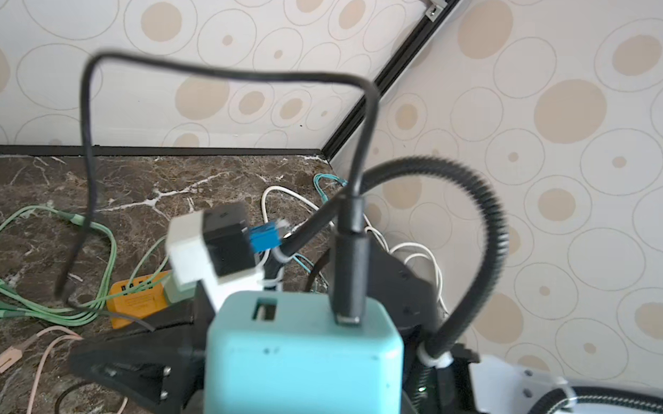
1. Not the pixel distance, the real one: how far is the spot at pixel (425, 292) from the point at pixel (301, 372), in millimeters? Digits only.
175
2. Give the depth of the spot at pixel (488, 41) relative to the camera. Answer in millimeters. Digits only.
758
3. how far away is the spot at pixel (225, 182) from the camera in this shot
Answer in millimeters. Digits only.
681
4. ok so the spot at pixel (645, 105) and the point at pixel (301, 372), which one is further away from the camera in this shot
spot at pixel (645, 105)
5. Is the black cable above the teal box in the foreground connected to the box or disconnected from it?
Connected to it
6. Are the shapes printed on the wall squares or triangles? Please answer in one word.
Circles
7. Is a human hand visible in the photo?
No, there is no human hand visible.
